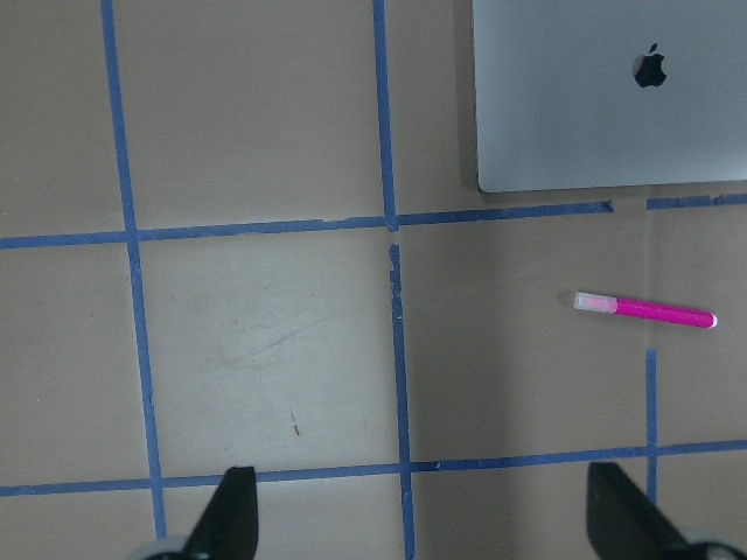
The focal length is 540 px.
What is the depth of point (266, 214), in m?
0.494
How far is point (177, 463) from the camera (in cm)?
51.9
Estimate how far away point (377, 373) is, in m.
0.511
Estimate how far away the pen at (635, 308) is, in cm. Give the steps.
True span ≈ 13.5 cm
Edge pixels: (573, 299), (716, 321)
Span in the image = √((716 − 573)² + (321 − 299)²) = 145 px
Depth = focal length × true span ÷ span in the image = 540 × 13.5 ÷ 145 = 50.3 cm
